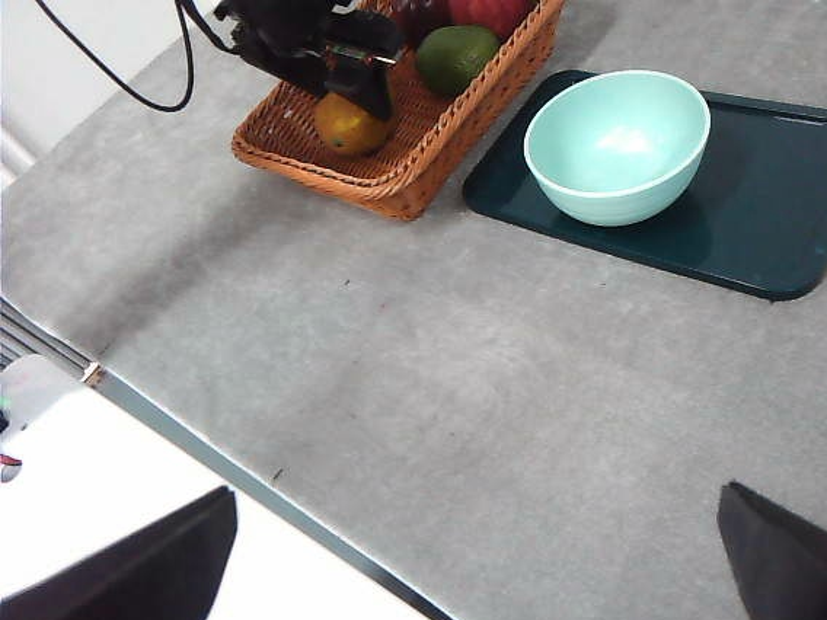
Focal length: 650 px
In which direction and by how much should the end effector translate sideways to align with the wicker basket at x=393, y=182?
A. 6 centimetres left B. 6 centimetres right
A
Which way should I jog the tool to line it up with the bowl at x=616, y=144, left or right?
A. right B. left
A
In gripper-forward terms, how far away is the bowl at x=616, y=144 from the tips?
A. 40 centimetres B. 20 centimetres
A
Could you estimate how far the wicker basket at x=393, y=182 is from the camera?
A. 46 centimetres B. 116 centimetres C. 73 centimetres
A
